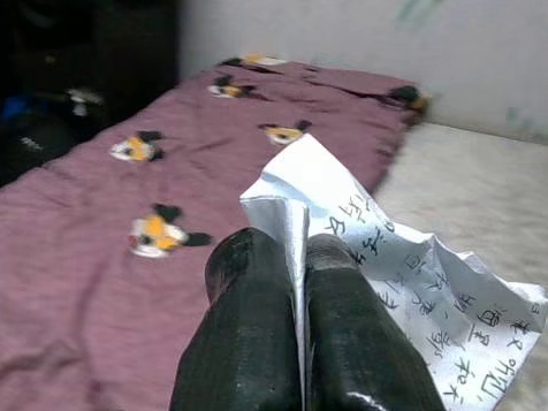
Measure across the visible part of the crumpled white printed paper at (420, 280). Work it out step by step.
Real size ≈ 7.8 cm
Endpoints: (293, 143), (513, 380)
Size in the image = sqrt((513 - 293)^2 + (380 - 143)^2) = 323 px
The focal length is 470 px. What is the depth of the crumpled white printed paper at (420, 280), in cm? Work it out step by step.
Distance from the camera = focal length * real size / size in the image = 470 * 7.8 / 323 = 11.3 cm
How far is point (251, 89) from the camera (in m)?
1.250
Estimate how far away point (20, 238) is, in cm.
71.9
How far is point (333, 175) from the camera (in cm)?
10.9
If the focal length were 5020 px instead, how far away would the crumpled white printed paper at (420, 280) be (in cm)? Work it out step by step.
Distance from the camera = focal length * real size / size in the image = 5020 * 7.8 / 323 = 121.2 cm
